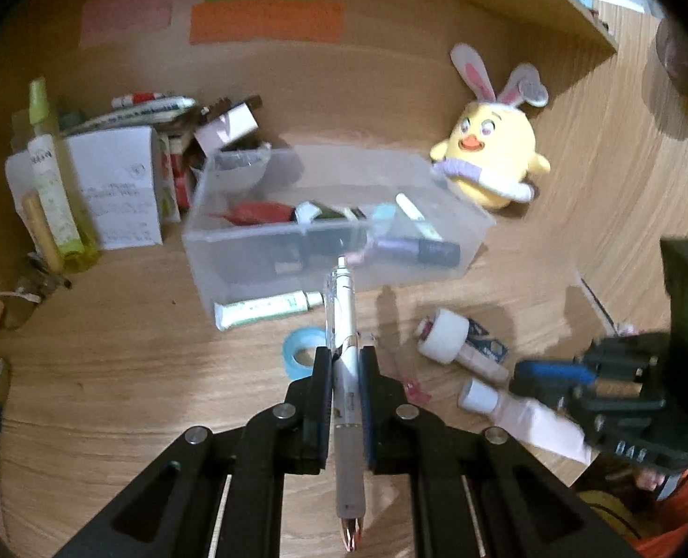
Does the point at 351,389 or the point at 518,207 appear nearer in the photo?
the point at 351,389

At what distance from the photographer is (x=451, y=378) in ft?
0.650

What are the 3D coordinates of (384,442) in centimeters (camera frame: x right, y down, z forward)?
(1.1, 4.4, 6.8)

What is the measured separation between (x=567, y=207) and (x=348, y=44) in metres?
0.405

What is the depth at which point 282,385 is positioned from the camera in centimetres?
18.1

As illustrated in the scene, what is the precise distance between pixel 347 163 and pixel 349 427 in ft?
0.972

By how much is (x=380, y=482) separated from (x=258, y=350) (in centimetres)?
12.3

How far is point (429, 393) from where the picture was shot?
0.187 metres

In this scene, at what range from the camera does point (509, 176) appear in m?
0.345

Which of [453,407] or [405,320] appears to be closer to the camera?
[453,407]

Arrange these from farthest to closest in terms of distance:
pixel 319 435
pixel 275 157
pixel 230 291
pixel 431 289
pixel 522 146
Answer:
pixel 522 146 → pixel 275 157 → pixel 431 289 → pixel 230 291 → pixel 319 435

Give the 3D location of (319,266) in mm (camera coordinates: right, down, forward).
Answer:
(-19, -9, 219)

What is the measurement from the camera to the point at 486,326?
24.2cm

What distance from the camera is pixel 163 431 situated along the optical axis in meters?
0.139

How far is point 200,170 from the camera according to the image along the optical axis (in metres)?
0.293

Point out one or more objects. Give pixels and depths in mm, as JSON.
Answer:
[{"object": "blue tape roll", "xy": [301, 351], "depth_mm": 201}, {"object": "white pen", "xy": [343, 327], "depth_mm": 131}, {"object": "wooden desk", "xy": [113, 379], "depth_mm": 154}]

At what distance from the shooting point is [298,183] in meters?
0.325

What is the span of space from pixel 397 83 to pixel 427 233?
30.3cm
